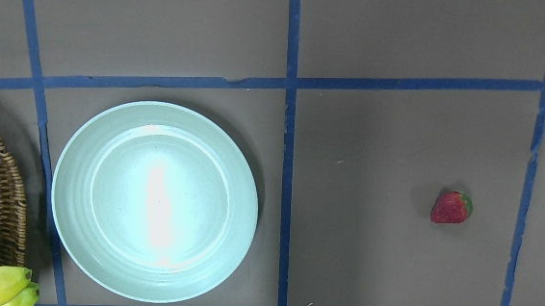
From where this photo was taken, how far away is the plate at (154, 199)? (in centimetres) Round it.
45 centimetres

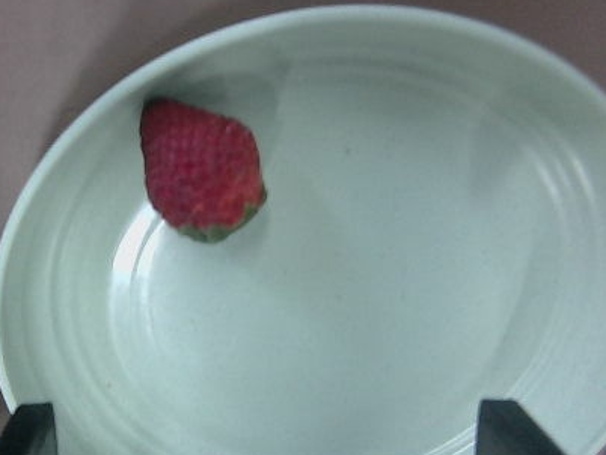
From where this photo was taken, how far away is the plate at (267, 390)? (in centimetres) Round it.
24 centimetres

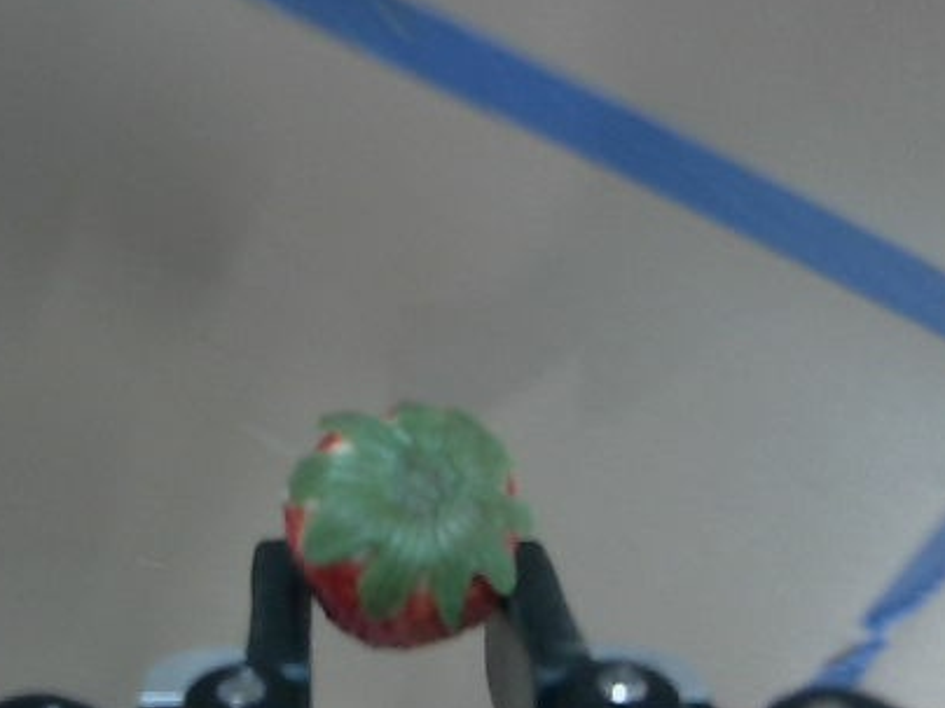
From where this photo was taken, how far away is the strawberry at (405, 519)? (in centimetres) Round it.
13 centimetres

